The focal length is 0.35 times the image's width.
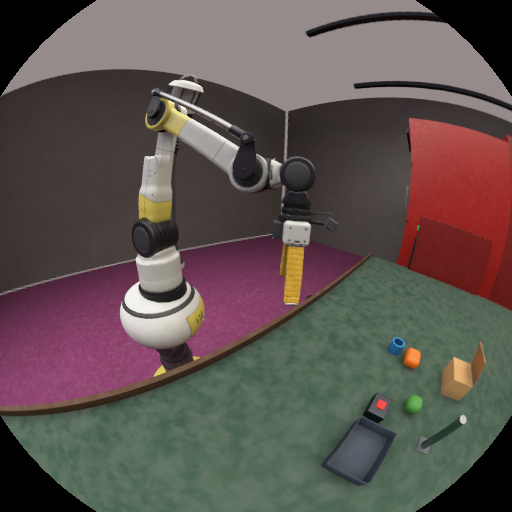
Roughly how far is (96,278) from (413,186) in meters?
4.564

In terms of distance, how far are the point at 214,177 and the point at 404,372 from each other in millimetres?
4327

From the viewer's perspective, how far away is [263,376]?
0.447 m

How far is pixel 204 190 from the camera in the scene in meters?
3.761

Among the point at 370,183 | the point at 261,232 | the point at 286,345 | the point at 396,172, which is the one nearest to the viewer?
the point at 286,345

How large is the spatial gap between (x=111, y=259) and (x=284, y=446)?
12.700ft

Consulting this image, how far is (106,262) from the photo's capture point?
2.716 metres

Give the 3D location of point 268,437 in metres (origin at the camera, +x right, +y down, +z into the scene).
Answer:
(0.029, 0.415, 0.266)

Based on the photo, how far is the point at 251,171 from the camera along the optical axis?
0.311 metres

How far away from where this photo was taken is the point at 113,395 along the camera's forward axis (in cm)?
26.7

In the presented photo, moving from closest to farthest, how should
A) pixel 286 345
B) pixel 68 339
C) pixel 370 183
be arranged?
pixel 286 345
pixel 68 339
pixel 370 183

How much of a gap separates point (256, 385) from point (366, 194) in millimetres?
4425

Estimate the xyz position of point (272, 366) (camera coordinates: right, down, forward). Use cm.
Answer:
(5.0, 33.8, 48.4)

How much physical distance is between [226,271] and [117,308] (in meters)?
1.737

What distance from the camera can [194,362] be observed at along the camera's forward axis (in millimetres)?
444

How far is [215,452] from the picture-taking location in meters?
0.219

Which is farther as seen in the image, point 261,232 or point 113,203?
point 261,232

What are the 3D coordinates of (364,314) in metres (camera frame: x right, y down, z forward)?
(0.511, 0.275, 0.720)

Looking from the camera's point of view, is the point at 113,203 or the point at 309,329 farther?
the point at 113,203

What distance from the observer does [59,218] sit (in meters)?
1.824

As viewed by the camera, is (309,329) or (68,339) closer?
(309,329)

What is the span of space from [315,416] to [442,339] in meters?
0.730

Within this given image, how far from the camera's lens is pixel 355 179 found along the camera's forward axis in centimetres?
364.2
